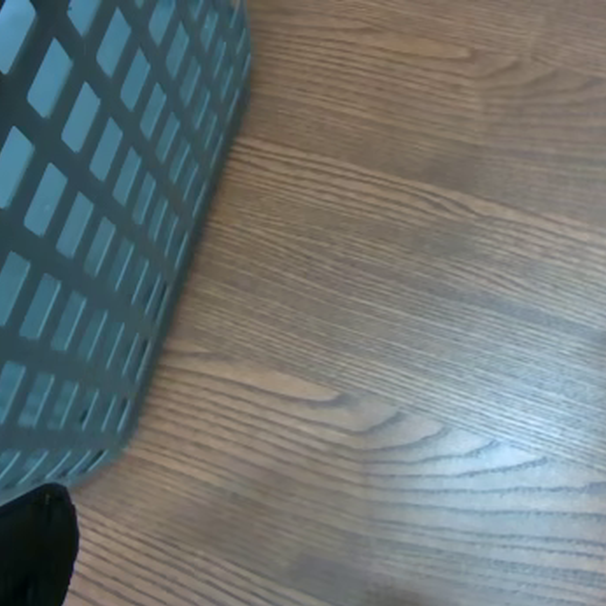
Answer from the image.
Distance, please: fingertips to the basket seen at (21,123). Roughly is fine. 0.17 metres.
